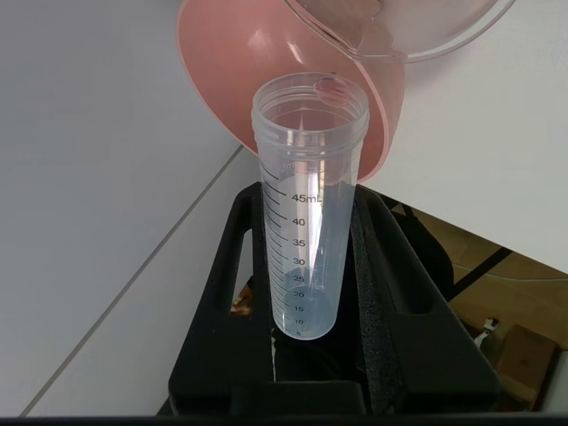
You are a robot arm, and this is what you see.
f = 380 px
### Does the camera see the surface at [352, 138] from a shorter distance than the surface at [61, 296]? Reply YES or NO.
YES

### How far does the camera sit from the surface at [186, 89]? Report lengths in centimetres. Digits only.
35.5

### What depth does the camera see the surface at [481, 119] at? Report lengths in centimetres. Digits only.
25.5

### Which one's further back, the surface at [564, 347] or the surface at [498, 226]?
surface at [564, 347]

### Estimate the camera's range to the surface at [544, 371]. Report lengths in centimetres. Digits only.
196.5

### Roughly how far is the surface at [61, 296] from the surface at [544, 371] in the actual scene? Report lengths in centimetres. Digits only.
235.8

